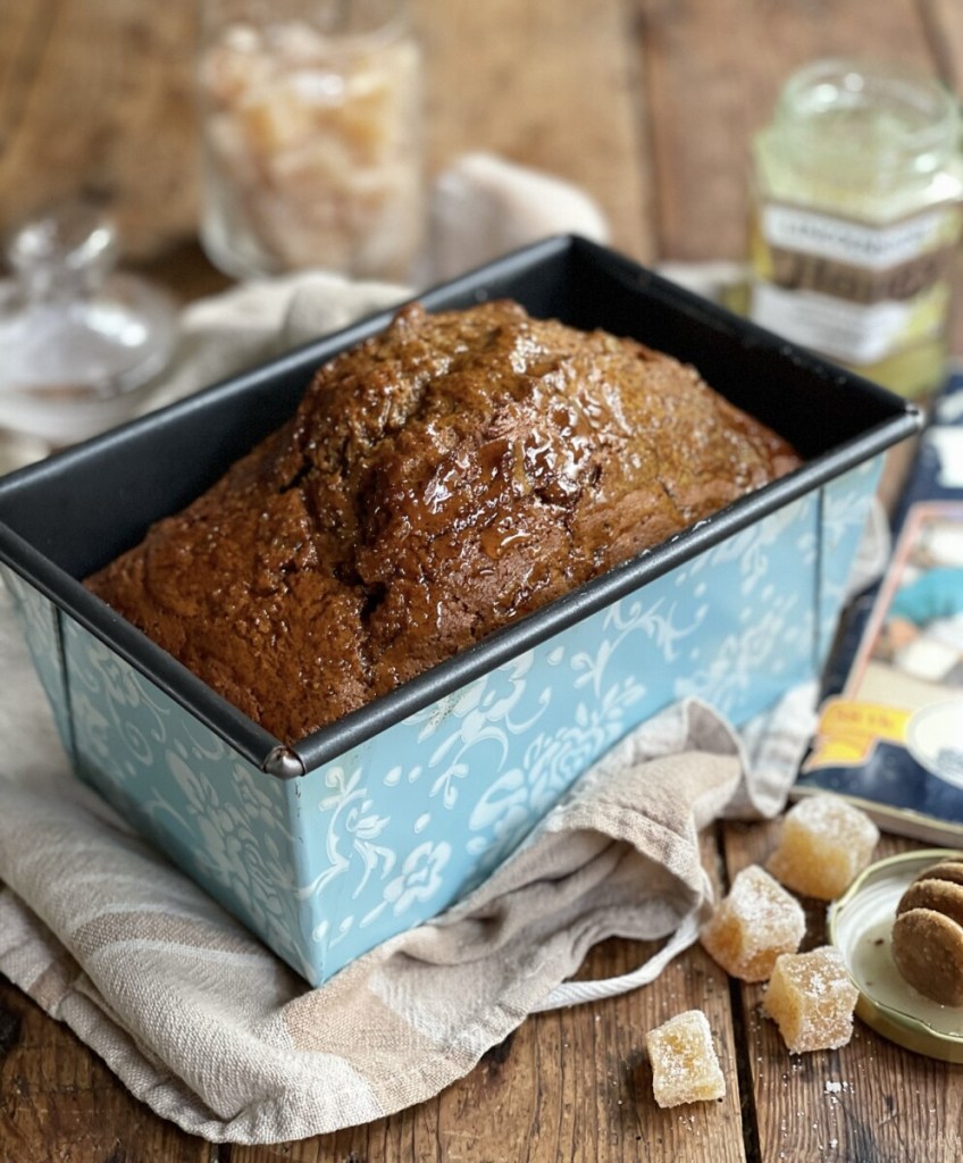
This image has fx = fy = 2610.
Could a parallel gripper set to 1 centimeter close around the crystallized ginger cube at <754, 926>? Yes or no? No.
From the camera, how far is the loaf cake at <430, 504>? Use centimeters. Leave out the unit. 61.4
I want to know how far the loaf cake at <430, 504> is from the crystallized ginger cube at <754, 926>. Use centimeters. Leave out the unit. 12.6
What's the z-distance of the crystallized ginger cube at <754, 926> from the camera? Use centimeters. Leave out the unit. 62.2
